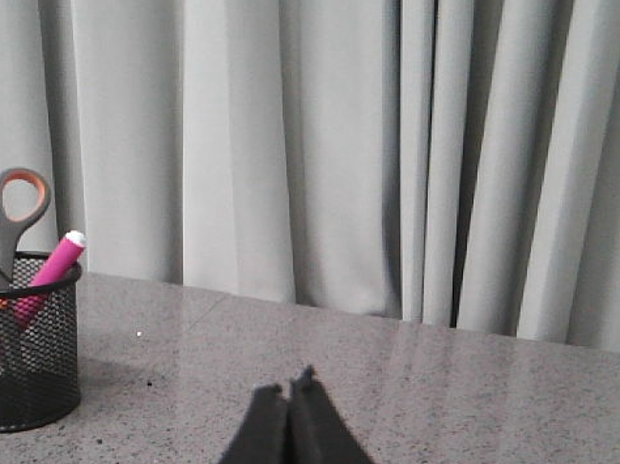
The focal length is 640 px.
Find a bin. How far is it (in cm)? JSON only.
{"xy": [9, 341], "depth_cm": 41.3}
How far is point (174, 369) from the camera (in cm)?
52.1
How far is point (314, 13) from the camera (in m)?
0.644
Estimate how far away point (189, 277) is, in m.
0.723
